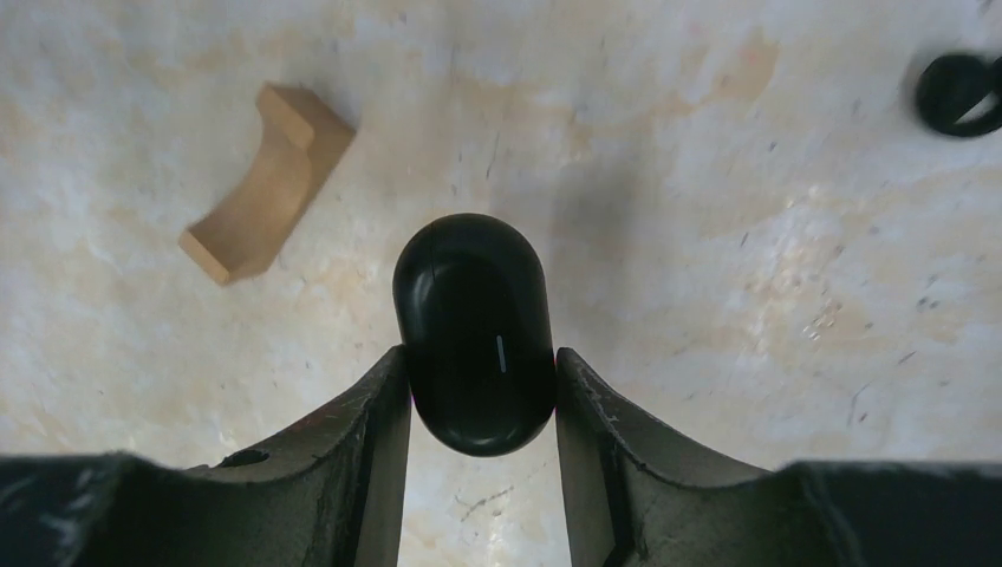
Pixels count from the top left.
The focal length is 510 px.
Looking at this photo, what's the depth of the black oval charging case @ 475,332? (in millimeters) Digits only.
126
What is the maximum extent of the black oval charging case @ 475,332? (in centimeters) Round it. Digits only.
6
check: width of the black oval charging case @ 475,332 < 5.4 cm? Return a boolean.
True
